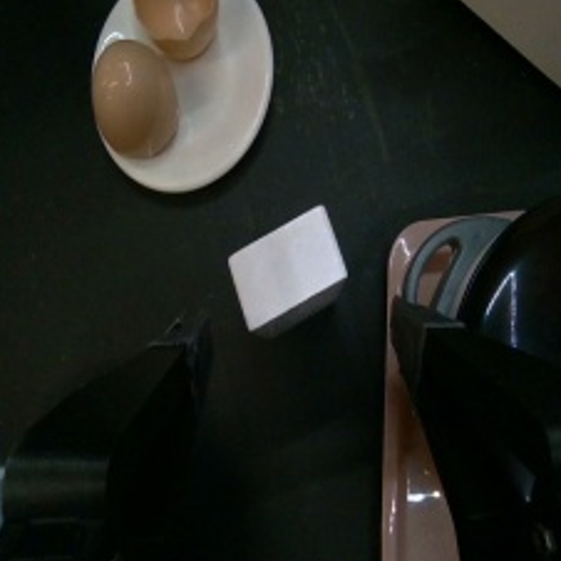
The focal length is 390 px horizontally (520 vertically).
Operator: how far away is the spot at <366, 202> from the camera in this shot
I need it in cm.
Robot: 19.5 centimetres
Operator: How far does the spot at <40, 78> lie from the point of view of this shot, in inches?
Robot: 8.6 inches
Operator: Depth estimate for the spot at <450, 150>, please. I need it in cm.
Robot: 19.5 centimetres
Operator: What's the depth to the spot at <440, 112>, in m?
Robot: 0.197 metres
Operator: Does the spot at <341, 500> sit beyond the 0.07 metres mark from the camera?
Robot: Yes
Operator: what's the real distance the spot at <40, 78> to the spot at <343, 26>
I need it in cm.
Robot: 17.1 centimetres
